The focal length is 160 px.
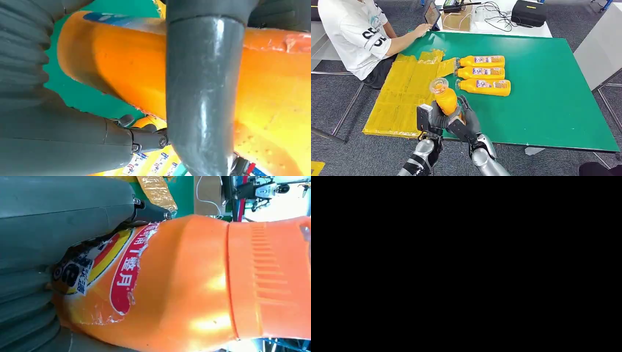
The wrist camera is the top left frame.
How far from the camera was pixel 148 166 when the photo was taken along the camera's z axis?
356 mm

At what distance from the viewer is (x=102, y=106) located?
0.921 ft
